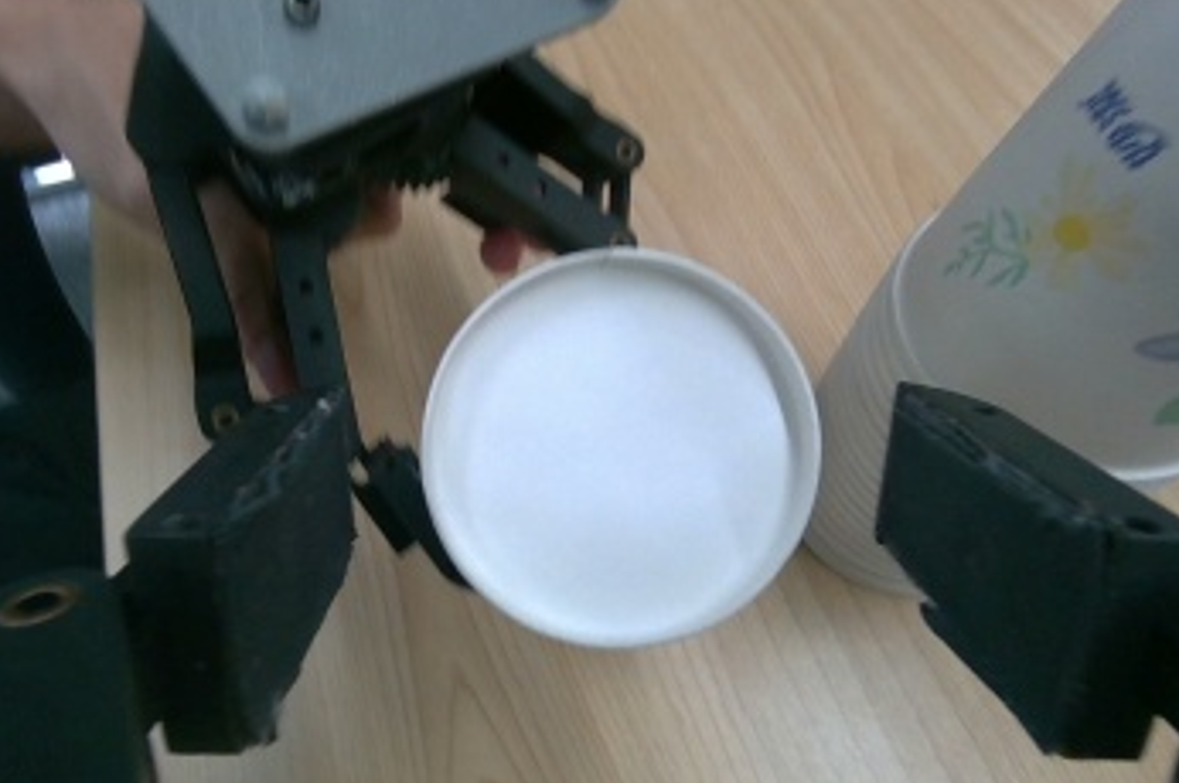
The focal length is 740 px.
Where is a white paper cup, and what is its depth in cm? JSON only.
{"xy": [618, 430], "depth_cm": 15.2}
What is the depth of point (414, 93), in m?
0.103
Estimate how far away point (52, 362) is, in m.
0.479
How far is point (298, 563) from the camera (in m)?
0.078
